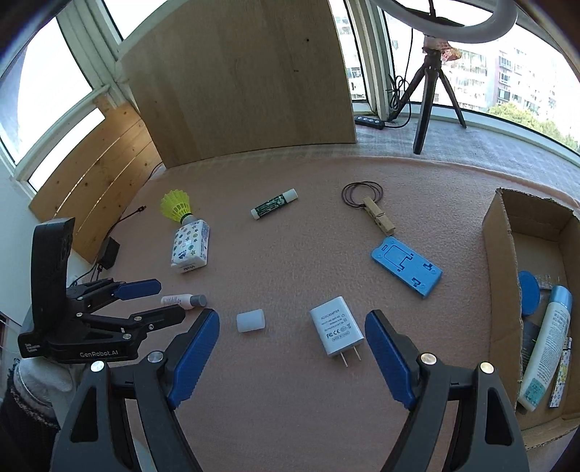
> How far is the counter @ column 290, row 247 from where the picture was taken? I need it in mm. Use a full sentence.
In this image, the depth of the counter @ column 290, row 247 is roughly 277 millimeters.
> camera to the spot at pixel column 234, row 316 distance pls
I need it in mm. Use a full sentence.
The estimated depth of the spot at pixel column 234, row 316 from the camera is 247 millimeters.
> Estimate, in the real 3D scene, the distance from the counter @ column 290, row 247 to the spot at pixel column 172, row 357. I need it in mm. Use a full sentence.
A straight line from the counter @ column 290, row 247 to the spot at pixel column 172, row 357 would be 216 millimeters long.
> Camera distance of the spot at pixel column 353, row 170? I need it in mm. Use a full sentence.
The distance between the lens and the spot at pixel column 353, row 170 is 321 millimeters.
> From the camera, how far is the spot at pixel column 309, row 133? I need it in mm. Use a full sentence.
The spot at pixel column 309, row 133 appears at a camera distance of 380 millimeters.
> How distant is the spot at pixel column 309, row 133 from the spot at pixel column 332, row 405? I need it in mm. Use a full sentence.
Measured point to point, the spot at pixel column 332, row 405 and the spot at pixel column 309, row 133 are 421 millimeters apart.
